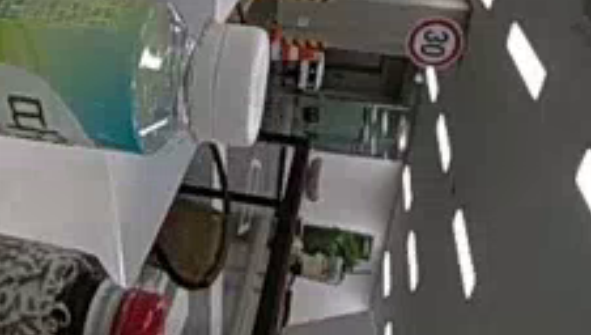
distance from camera to the surface at (579, 71) (m) = 4.4
measured distance the surface at (555, 11) to the surface at (532, 24) (m) = 0.5
the surface at (469, 19) depth (m) = 7.5
depth to the surface at (359, 333) (m) = 1.4
which farther the surface at (558, 105) or the surface at (532, 24) = surface at (532, 24)
the surface at (87, 124) depth from viewpoint (m) = 0.2
the surface at (555, 11) depth (m) = 4.9
